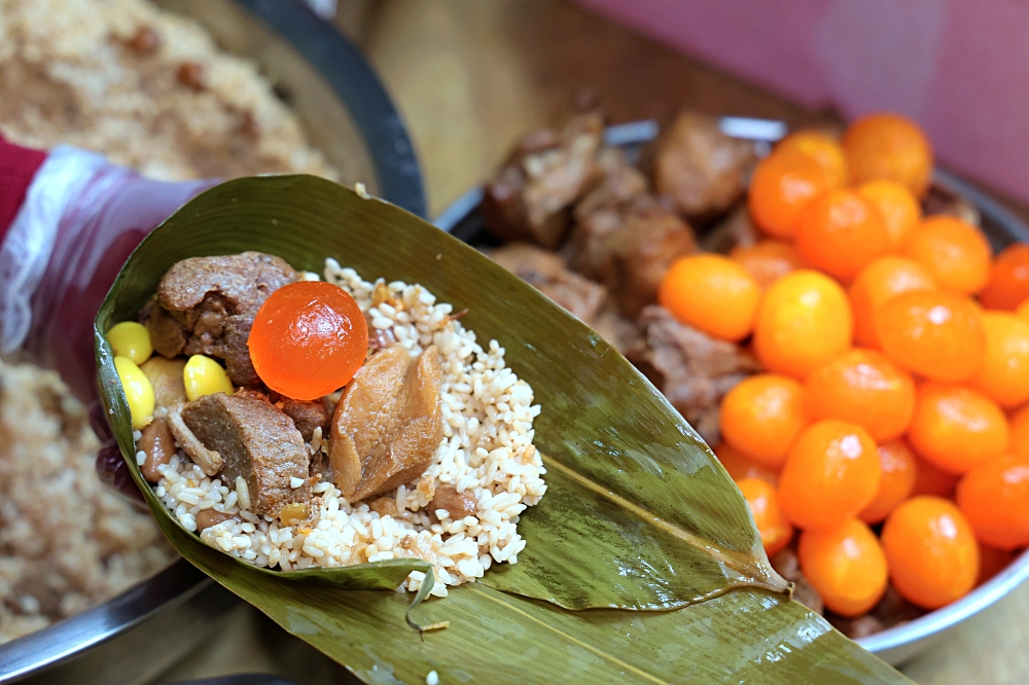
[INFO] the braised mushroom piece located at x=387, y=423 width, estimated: 3 centimetres
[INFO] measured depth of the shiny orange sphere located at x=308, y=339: 26 centimetres
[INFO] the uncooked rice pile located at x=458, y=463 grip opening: 8 centimetres
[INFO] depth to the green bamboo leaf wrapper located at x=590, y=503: 29 centimetres
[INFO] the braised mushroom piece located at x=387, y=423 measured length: 4 centimetres
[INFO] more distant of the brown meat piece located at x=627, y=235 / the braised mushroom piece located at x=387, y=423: the brown meat piece
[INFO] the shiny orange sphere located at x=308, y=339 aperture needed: 3 centimetres
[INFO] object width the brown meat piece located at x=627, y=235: 4 centimetres
